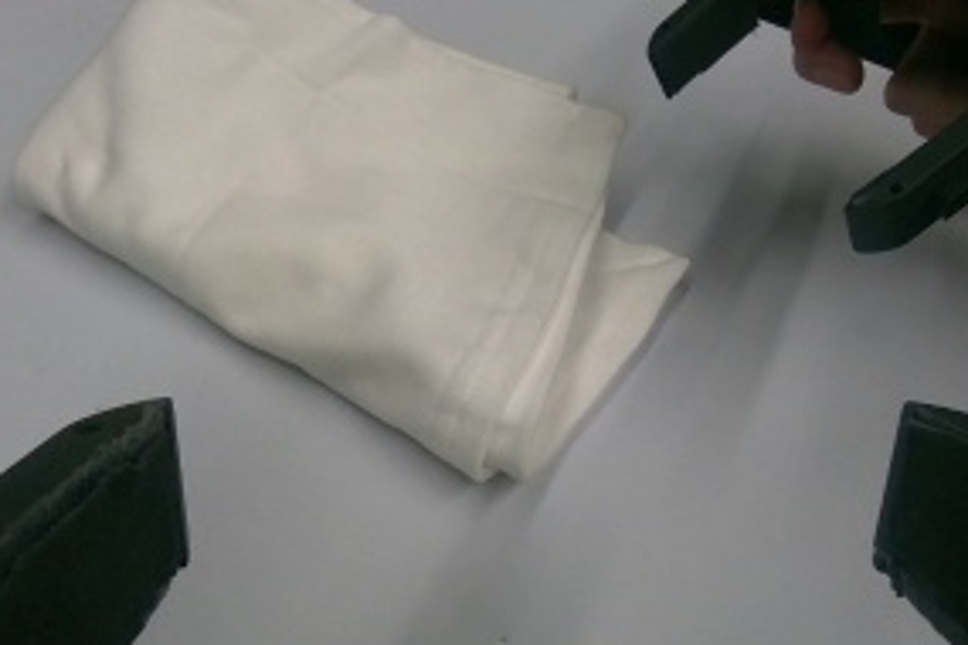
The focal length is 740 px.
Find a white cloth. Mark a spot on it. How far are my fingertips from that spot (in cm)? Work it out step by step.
Where the fingertips would meet: at (532, 422), depth ≈ 11.2 cm
White cloth: at (341, 181), depth ≈ 23.8 cm
Ahead = object depth - fingertip depth = 23.8 - 11.2 = 12.6 cm
Right of the fingertips ≈ -5.0 cm
Down from the fingertips ≈ -7.0 cm
Total distance = sqrt(ahead^2 + right^2 + down^2) = sqrt(12.6^2 + (-5.0)^2 + (-7.0)^2) = 15.3 cm
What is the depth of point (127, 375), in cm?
21.0
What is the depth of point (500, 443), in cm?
19.3
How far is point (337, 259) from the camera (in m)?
0.215
